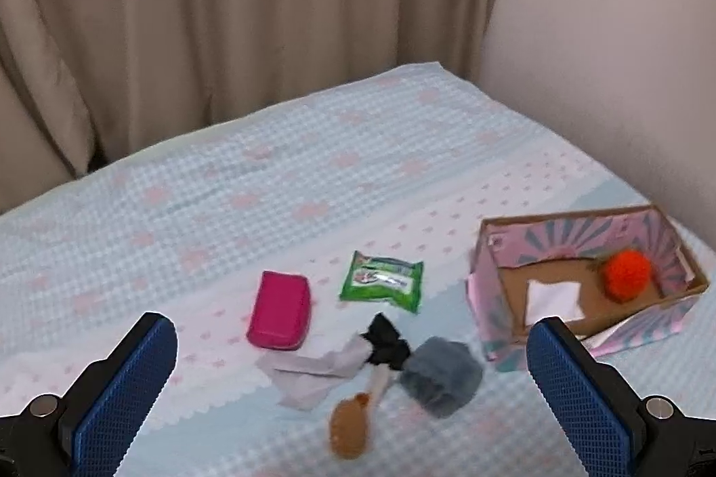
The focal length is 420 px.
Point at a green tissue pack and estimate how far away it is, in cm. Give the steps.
Position in the image: (382, 281)
Endpoints: (346, 275), (421, 288)
Apparent size = √((421 - 346)² + (288 - 275)²) = 76 px
Real size ≈ 9.9 cm
Distance = focal length · real size / apparent size = 420 · 9.9 / 76 = 54.7 cm
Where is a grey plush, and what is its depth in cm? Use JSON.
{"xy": [441, 376], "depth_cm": 40.1}
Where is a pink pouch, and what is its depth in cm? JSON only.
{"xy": [280, 310], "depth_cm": 49.5}
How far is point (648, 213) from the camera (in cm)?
51.2
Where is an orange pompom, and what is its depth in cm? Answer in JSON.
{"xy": [628, 274], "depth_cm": 47.4}
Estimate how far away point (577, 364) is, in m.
0.082
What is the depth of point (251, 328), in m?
0.477
